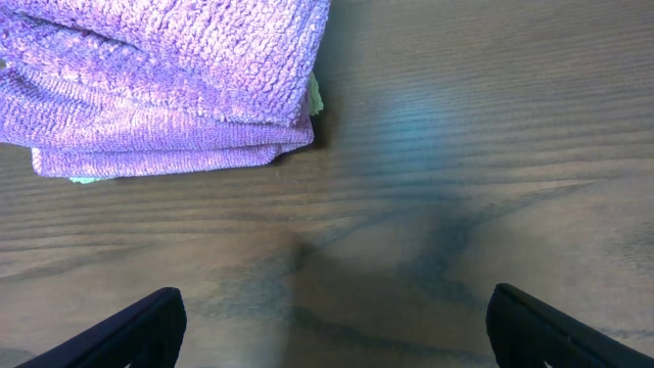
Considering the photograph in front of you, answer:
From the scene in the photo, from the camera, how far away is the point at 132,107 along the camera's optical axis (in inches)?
6.16

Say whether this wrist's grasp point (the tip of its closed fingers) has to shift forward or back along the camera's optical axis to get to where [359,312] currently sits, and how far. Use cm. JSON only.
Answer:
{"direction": "forward", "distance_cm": 7.4}

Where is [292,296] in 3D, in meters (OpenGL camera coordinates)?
(-0.019, -0.060, -0.178)

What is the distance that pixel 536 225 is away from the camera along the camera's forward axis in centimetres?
17.3

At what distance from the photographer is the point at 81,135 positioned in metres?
0.156

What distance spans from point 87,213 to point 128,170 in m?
0.075

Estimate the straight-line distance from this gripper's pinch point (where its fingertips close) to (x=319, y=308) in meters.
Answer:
0.084

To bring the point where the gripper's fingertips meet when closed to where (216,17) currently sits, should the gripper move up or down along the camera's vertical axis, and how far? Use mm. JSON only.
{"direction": "up", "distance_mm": 95}

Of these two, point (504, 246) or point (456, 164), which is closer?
point (504, 246)

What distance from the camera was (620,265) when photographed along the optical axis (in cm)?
15.9

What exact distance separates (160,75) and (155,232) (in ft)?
0.345

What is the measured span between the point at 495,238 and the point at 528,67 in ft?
0.391

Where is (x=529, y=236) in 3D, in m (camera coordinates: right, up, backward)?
(0.104, -0.027, -0.171)

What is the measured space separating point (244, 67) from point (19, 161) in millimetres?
240

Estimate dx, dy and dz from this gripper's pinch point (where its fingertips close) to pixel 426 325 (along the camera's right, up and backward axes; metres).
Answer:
(0.049, -0.035, -0.067)

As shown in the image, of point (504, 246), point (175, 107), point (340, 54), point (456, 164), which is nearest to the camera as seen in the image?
point (175, 107)

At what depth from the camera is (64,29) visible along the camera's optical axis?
0.133 metres

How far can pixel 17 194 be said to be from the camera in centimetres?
23.8

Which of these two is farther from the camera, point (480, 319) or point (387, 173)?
point (387, 173)

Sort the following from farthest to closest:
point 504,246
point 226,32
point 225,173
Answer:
point 225,173 → point 504,246 → point 226,32

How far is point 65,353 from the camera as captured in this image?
62 millimetres

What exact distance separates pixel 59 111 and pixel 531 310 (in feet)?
0.653

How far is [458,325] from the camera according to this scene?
16.0cm

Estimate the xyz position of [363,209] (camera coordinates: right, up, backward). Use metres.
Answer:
(0.020, -0.014, -0.191)

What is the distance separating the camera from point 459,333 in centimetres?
15.8

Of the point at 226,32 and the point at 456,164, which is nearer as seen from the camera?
the point at 226,32

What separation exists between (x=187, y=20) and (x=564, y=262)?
7.86 inches
